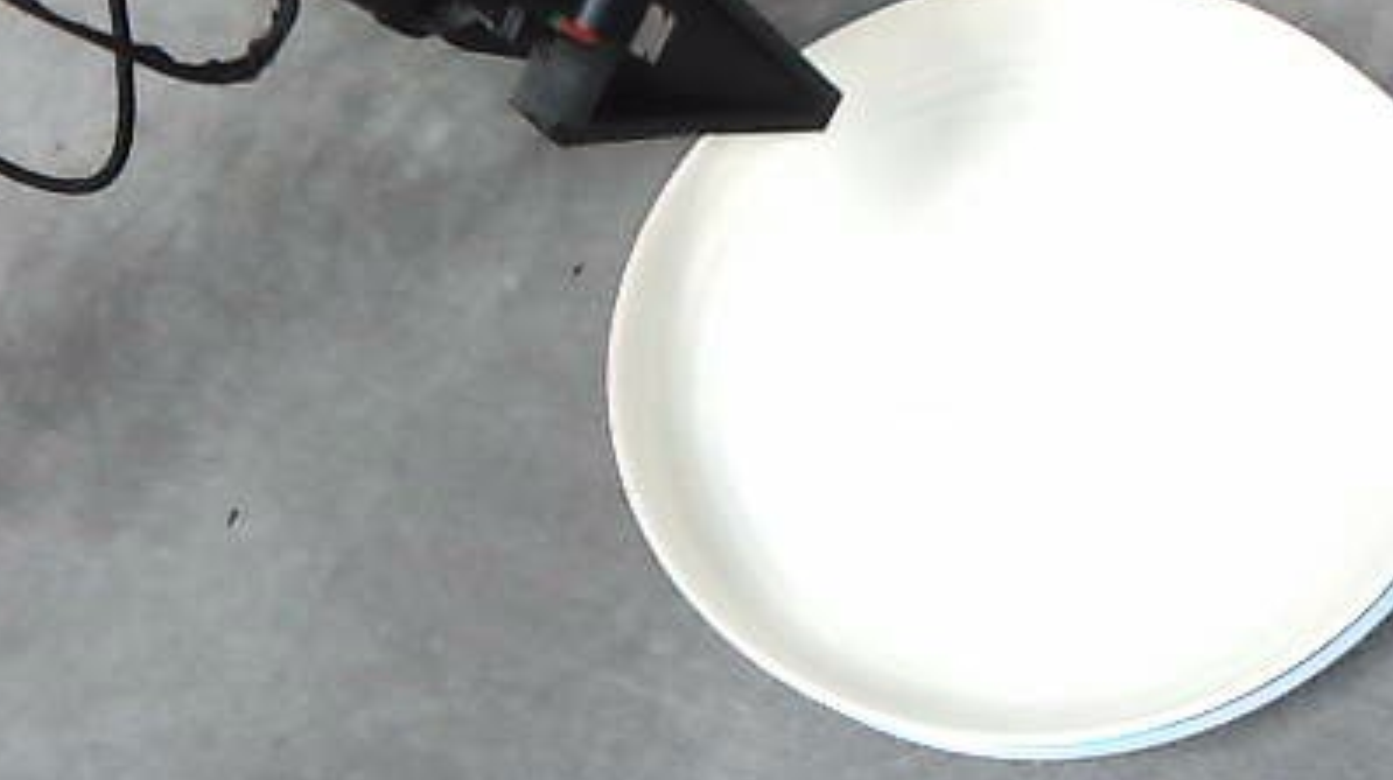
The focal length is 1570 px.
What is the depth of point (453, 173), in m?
0.486
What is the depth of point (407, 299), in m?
0.470
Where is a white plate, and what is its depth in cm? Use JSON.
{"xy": [1055, 393], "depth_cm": 39.5}
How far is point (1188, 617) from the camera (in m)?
0.360
